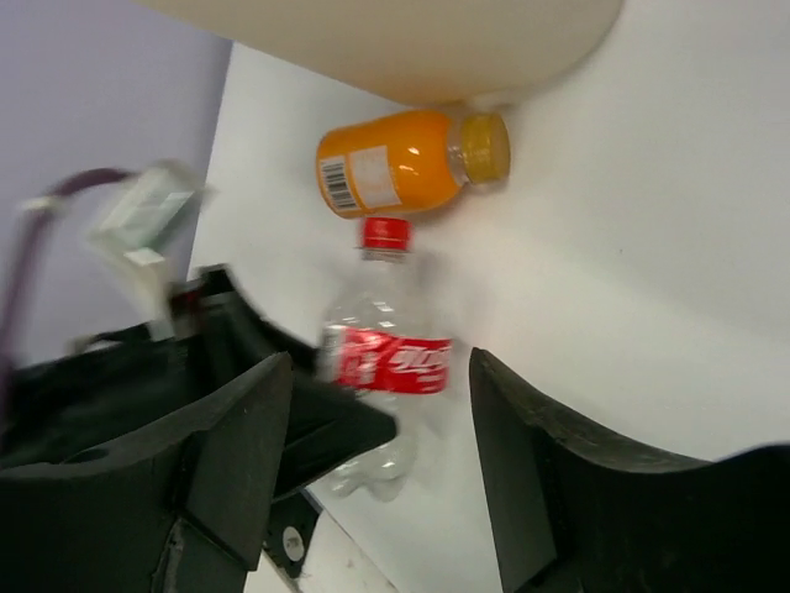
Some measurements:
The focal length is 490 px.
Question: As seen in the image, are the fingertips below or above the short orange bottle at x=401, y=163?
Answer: below

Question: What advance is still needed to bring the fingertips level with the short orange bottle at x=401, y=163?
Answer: 16.8 centimeters

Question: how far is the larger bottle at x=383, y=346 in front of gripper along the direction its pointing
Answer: 6.5 centimeters

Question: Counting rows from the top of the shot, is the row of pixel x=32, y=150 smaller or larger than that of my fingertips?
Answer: smaller

